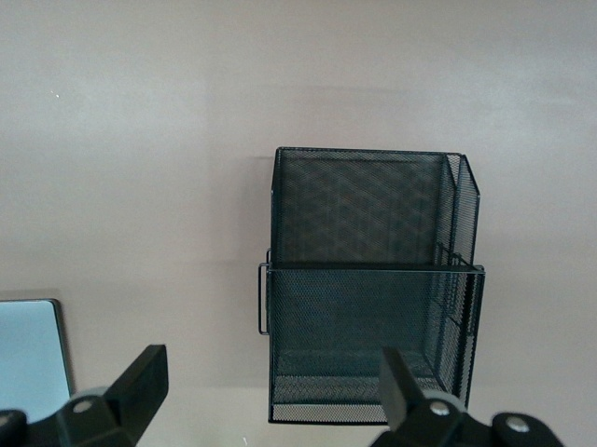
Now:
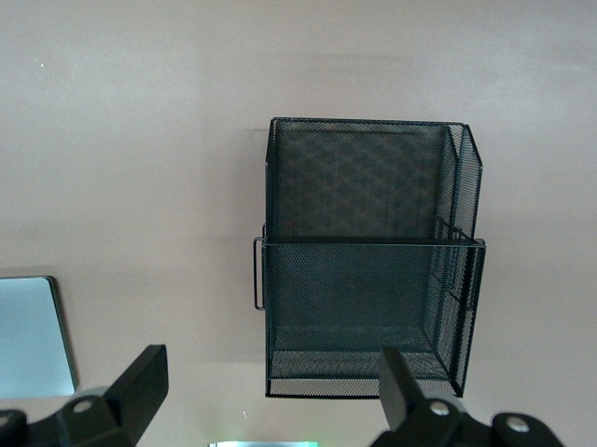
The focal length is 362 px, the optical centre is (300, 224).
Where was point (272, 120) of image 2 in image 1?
[277, 149]
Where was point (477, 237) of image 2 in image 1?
[476, 263]
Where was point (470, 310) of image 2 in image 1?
[471, 335]
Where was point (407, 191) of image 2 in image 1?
[407, 217]
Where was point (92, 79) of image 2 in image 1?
[104, 109]
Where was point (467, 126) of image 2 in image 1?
[464, 156]
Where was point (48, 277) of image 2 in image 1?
[51, 300]
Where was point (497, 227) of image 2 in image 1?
[496, 253]
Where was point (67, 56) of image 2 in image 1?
[82, 87]
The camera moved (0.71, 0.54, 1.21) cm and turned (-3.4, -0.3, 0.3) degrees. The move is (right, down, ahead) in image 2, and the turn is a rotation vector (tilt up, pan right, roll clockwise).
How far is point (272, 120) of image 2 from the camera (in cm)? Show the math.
In image 1: (277, 149)
Lens distortion: small
Without the rotation = (277, 149) rotated by (3.4, 0.3, -0.3) degrees = (278, 126)
Shift in x = 278 − 272 = 6 px, too small to triangulate
Estimated depth ≈ 44.8 cm
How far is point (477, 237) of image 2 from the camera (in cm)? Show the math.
In image 1: (476, 263)
Lens distortion: small
Without the rotation = (476, 263) rotated by (3.4, 0.3, -0.3) degrees = (478, 241)
Shift in y = 241 − 237 = 4 px, too small to triangulate
Estimated depth ≈ 55.1 cm
